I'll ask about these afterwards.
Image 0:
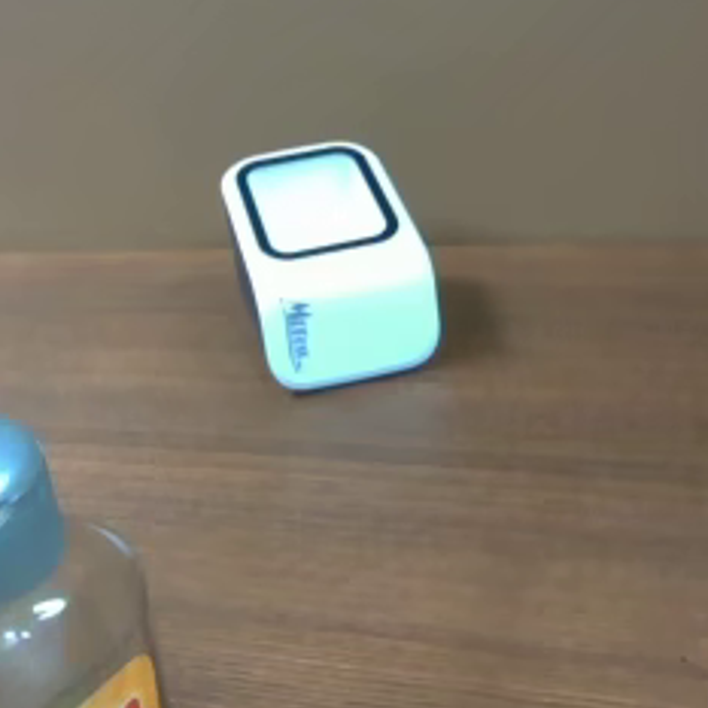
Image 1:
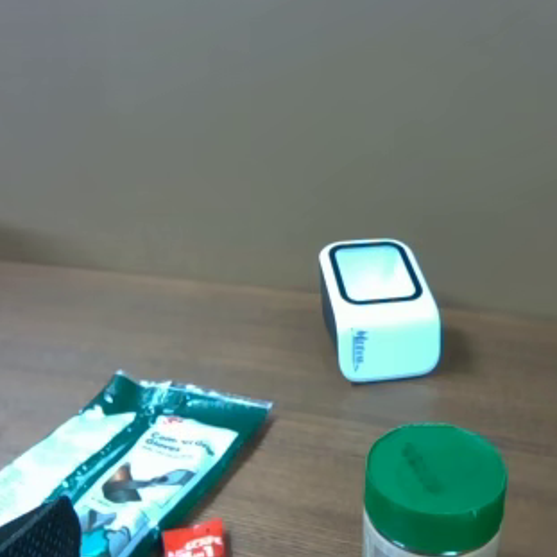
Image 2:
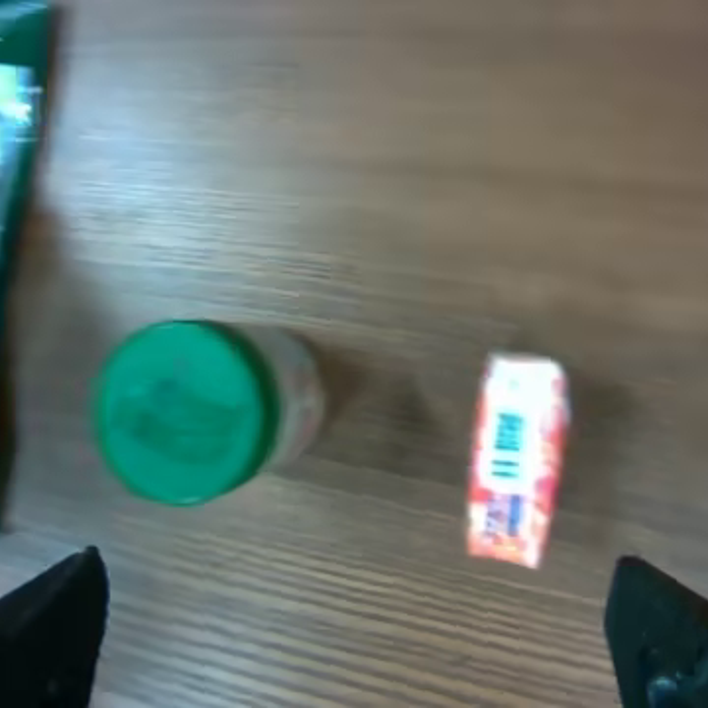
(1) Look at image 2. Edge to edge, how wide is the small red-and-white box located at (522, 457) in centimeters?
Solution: 3.2 centimetres
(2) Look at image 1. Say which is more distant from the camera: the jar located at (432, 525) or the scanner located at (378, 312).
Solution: The scanner is the more distant one.
